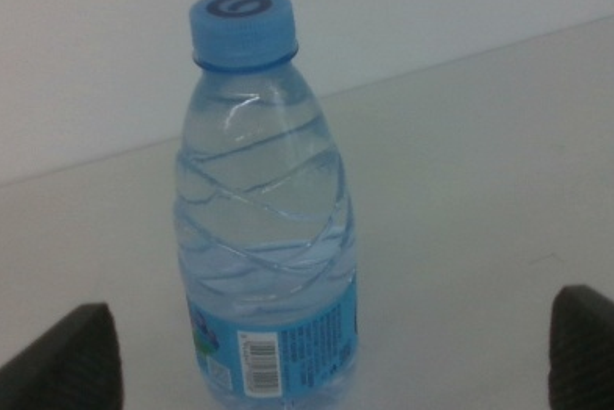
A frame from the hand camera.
Q: How far forward until the jaws are level with the blue cap at (241, 17)?
A: 12.2 centimetres
Q: camera image wise should i go up or down to be aiming at the blue cap at (241, 17)
A: up
Q: how far is the bottle at (261, 207) away from the gripper tips
A: 11.1 centimetres
Q: does the gripper need to shift right to line up with the blue cap at (241, 17)
A: nope
